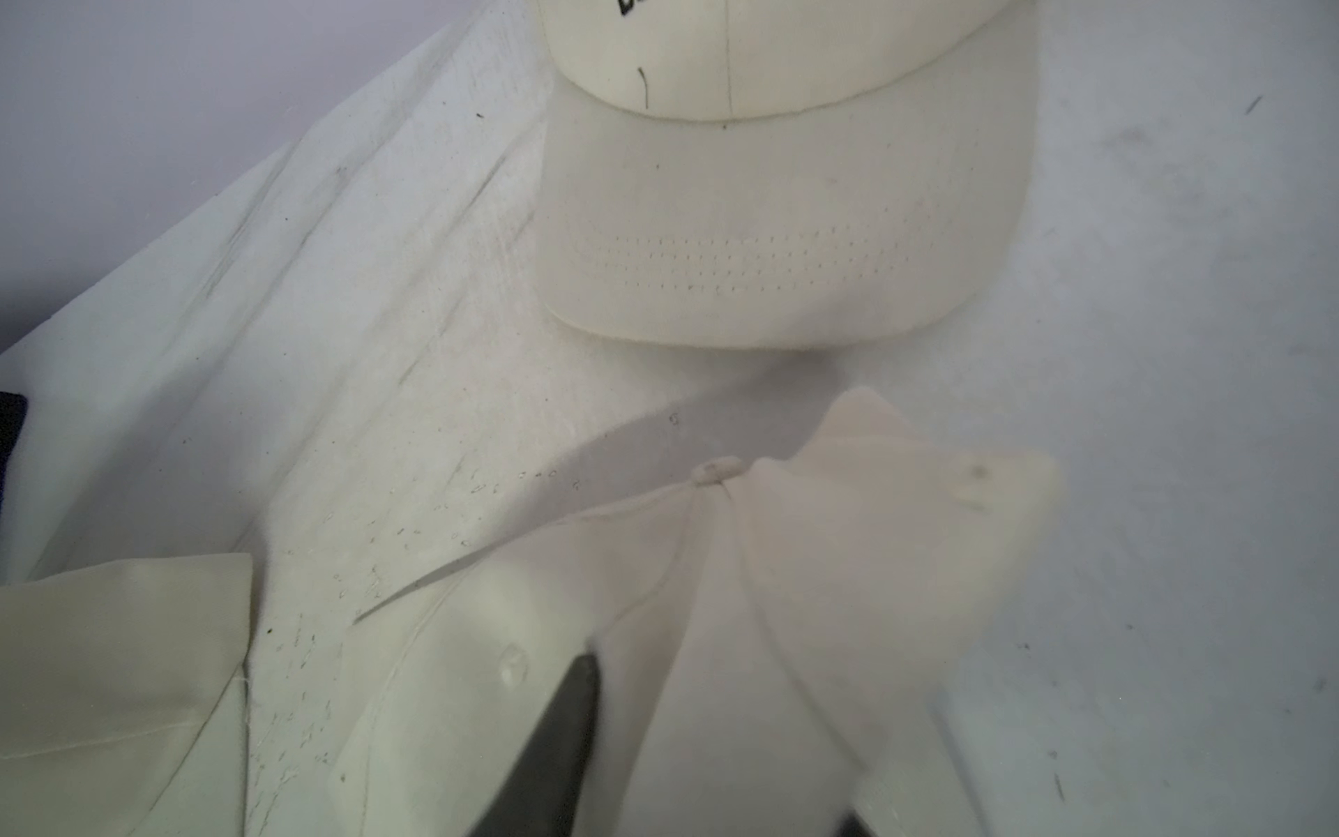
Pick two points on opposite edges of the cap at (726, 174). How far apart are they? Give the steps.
Actual span ≈ 17.7 cm
Endpoints: (543, 174), (1029, 174)
Span in pixels = 1029 − 543 = 486 px
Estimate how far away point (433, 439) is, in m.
0.20
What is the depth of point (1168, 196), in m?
0.13
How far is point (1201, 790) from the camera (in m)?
0.10
